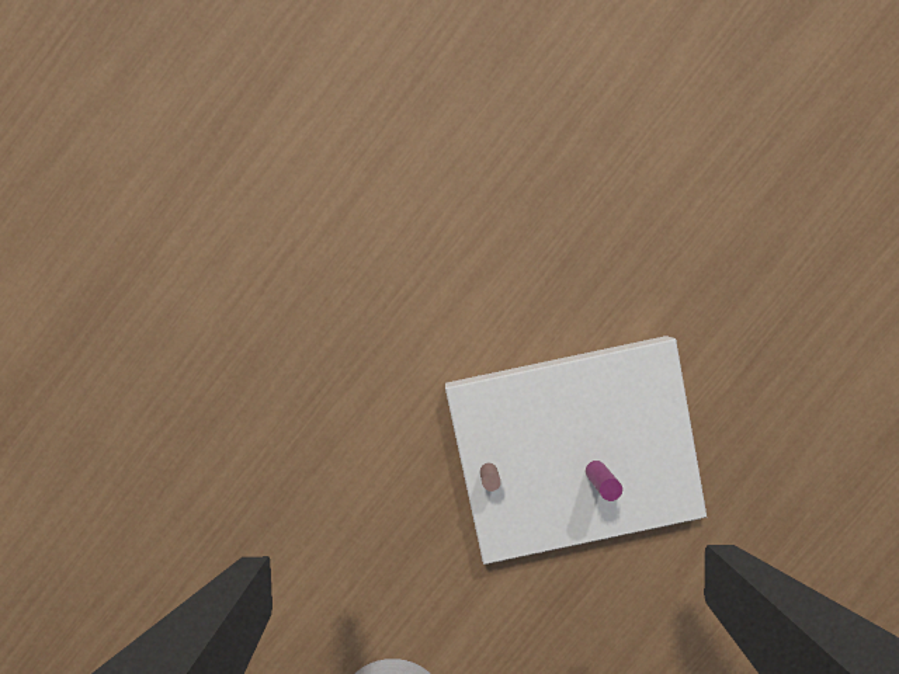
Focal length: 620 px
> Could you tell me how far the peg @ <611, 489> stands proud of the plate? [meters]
0.018 m
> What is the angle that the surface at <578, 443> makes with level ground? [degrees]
0°
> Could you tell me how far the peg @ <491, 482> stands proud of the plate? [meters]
0.010 m
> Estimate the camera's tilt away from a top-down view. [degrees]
6°
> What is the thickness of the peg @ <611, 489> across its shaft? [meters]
0.007 m
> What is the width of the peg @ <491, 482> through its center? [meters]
0.006 m
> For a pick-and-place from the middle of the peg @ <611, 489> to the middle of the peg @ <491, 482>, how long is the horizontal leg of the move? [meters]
0.035 m
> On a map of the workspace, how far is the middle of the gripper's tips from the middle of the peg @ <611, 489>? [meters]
0.041 m
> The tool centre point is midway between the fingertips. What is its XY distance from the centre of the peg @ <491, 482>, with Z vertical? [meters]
0.011 m
